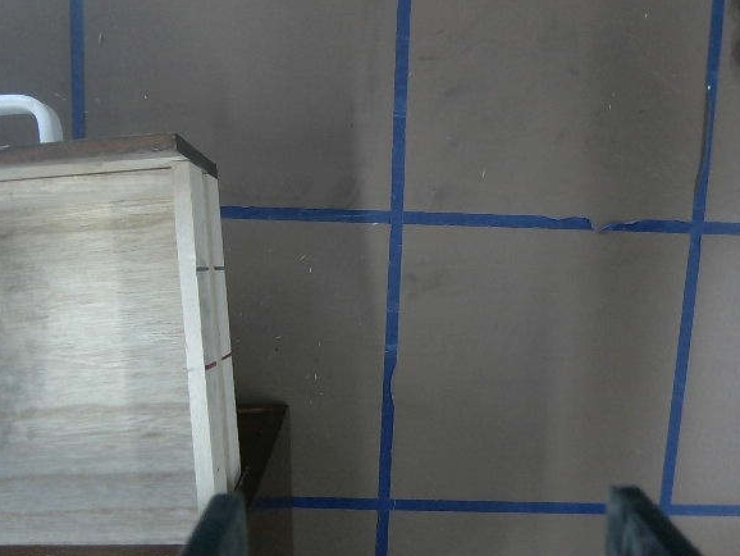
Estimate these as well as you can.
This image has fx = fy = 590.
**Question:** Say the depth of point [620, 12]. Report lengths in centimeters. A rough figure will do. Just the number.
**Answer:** 45

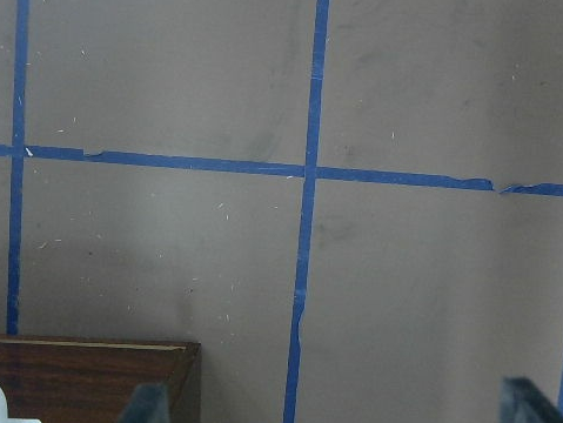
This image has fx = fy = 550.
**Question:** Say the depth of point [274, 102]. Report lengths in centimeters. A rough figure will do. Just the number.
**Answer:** 45

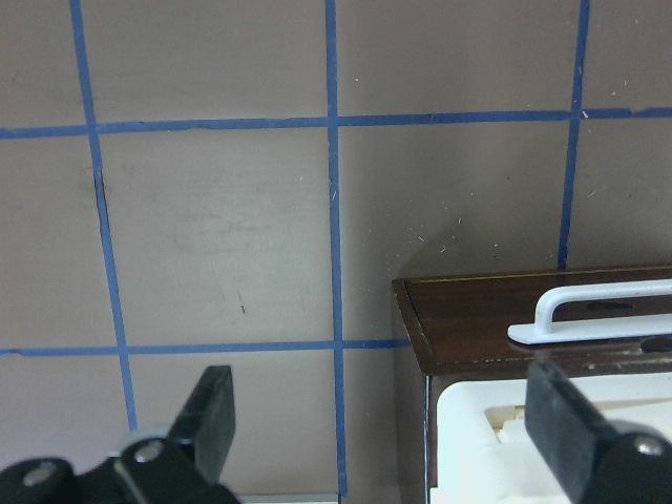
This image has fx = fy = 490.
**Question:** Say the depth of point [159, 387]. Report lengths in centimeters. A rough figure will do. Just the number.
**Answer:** 55

